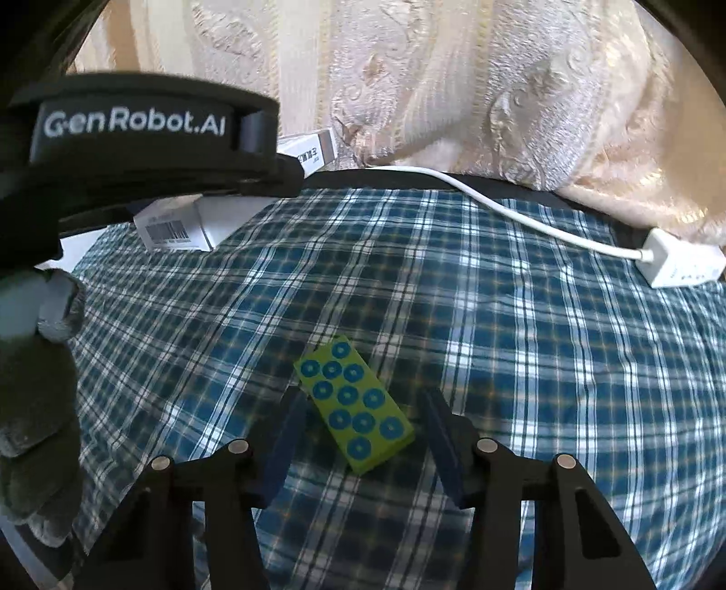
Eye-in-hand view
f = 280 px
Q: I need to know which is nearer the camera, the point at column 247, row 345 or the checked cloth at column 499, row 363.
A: The checked cloth at column 499, row 363.
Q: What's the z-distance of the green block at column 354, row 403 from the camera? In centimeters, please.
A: Roughly 11 cm from the viewpoint.
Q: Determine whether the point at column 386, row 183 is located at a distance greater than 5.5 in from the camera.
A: yes
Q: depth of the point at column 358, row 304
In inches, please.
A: I'd estimate 7 in.
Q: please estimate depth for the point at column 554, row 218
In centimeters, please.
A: Roughly 20 cm.
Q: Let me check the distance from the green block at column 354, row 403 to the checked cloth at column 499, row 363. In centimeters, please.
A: Somewhere around 8 cm.
